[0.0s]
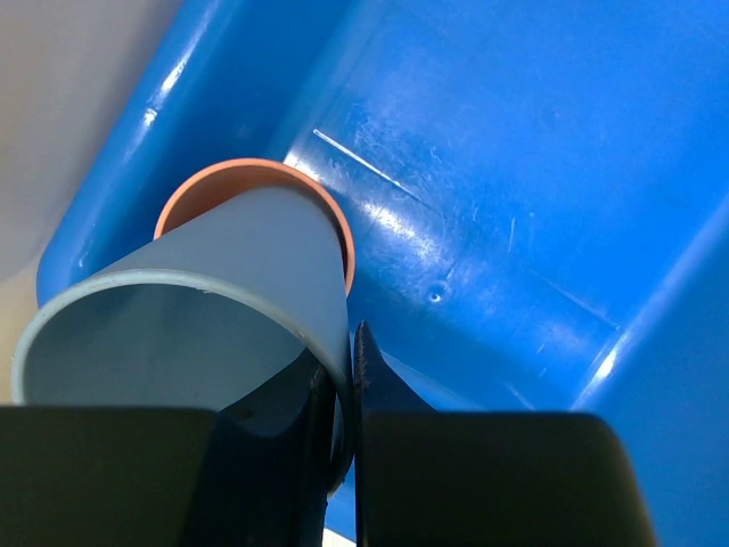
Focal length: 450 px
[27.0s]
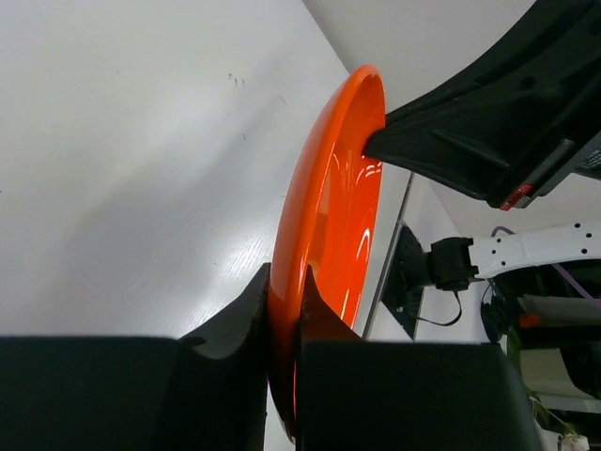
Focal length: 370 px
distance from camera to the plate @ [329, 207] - 7.7 inches
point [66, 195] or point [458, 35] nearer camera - Point [66, 195]
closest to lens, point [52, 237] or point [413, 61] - Point [52, 237]
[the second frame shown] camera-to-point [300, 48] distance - 25.1 inches
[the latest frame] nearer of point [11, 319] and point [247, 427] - Point [247, 427]
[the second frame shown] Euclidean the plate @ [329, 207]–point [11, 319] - 10.1 inches
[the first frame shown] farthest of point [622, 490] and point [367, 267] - Point [367, 267]
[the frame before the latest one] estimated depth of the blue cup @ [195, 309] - 6.8 inches
